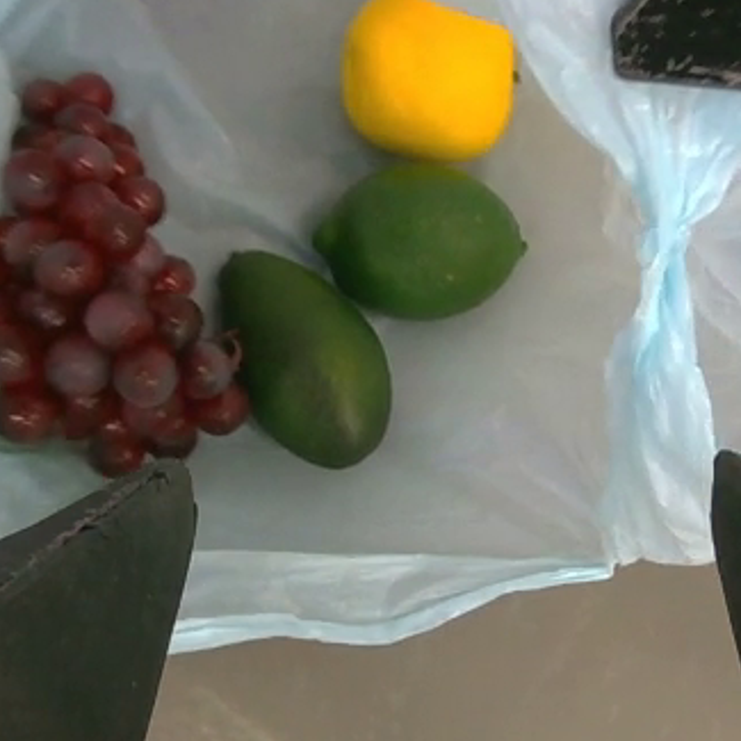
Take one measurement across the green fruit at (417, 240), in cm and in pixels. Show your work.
Physical size: about 7.2 cm
Edges: (360, 183), (481, 304)
Size in the image = sqrt((481 - 360)^2 + (304 - 183)^2) = 171 px
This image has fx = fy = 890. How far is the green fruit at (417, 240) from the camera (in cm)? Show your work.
Depth = focal length * physical size / size in the image = 890 * 7.2 / 171 = 37.5 cm
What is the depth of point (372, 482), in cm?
34.3
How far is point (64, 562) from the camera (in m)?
0.102
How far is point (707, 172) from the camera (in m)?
0.169
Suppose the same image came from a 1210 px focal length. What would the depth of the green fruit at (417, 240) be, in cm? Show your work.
Depth = focal length * physical size / size in the image = 1210 * 7.2 / 171 = 50.9 cm
